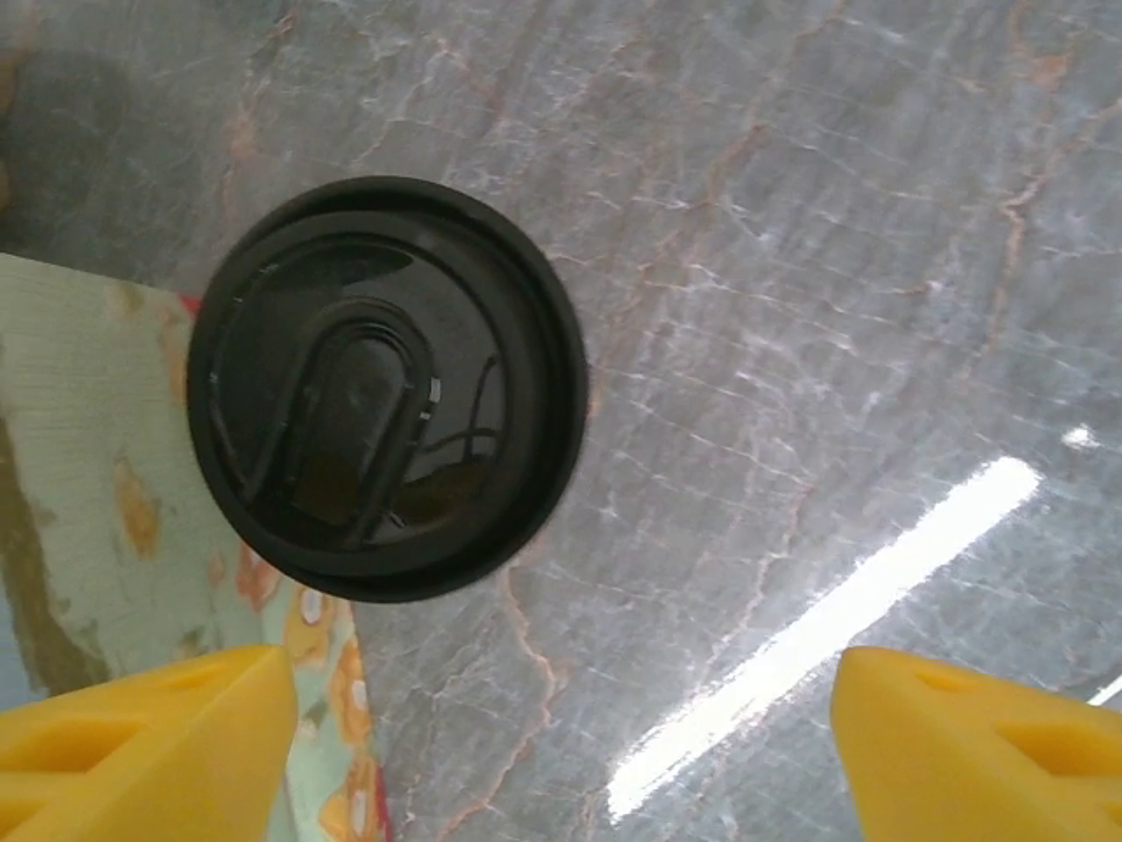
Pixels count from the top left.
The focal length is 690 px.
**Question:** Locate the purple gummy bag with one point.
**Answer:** Purple gummy bag not found

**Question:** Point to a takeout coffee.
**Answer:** column 388, row 388

